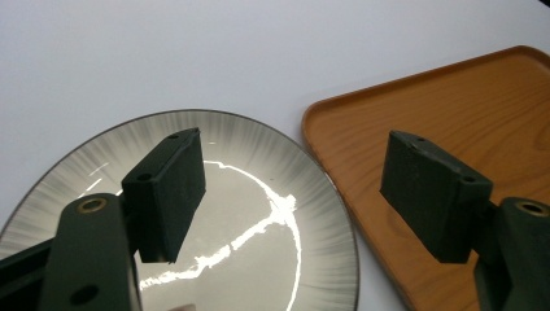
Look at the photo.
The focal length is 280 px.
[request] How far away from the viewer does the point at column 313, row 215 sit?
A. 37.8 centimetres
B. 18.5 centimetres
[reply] B
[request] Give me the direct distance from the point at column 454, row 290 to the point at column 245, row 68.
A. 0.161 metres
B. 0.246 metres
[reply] B
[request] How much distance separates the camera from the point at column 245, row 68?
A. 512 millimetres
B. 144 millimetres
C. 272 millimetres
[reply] C
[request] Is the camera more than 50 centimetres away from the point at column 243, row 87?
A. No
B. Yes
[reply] A
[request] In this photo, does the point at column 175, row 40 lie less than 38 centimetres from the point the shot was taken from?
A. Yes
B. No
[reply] A
